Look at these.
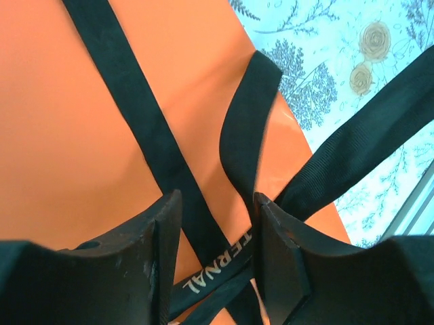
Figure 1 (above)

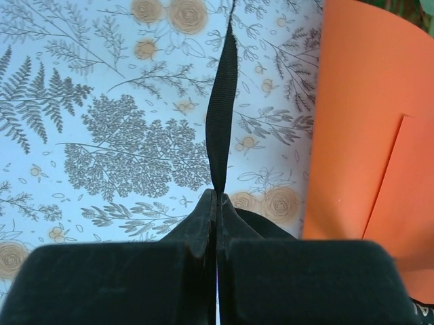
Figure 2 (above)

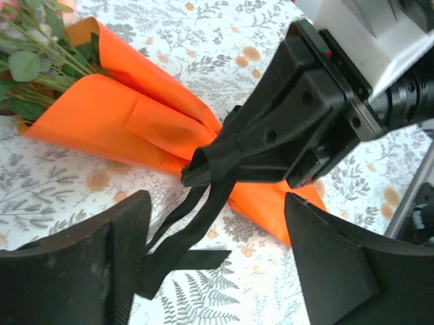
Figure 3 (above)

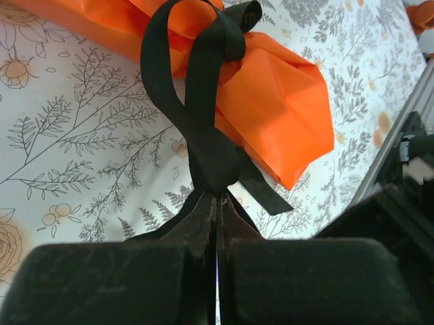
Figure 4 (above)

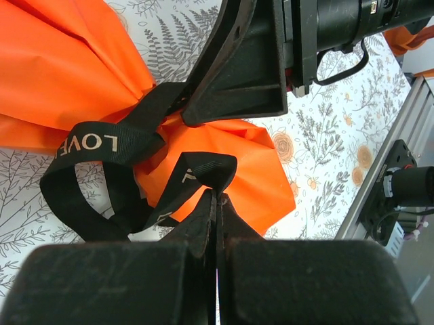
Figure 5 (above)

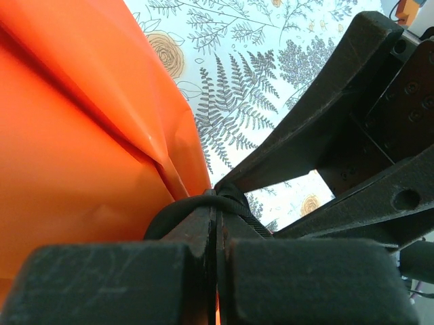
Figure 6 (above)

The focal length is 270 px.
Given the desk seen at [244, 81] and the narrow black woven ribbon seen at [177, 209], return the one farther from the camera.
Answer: the desk
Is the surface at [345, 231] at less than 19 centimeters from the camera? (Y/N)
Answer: Y
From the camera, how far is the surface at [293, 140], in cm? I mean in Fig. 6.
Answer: 13.8 centimeters
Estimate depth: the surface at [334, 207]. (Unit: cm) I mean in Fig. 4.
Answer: 35.6 centimeters
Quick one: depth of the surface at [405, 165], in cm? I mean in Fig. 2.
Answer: 24.6 centimeters
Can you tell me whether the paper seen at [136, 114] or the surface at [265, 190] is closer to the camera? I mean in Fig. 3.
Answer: the paper seen at [136, 114]
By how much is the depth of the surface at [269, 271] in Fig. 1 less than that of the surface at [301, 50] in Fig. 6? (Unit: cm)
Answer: 22.0 centimeters
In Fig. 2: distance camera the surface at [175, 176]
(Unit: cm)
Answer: 27.6 centimeters
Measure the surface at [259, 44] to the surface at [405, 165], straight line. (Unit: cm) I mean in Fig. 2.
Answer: 18.5 centimeters
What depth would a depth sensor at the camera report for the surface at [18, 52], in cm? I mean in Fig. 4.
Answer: 18.2 centimeters
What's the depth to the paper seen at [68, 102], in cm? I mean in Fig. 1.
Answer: 16.0 centimeters
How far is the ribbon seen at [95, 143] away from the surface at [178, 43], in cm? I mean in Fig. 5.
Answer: 18.2 centimeters
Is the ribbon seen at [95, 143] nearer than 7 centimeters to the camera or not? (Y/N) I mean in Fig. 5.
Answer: N
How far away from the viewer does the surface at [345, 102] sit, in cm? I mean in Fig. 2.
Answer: 22.8 centimeters
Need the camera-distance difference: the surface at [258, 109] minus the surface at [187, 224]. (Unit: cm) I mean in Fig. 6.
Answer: 18.0 centimeters
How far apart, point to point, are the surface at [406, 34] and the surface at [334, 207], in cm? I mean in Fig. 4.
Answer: 42.7 centimeters
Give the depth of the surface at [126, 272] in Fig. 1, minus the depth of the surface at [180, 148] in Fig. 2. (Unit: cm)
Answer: -21.1 centimeters
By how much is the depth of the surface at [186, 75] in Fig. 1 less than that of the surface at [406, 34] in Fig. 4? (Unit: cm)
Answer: 35.0 centimeters
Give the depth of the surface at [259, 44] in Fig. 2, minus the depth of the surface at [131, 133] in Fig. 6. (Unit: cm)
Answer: 16.0 centimeters
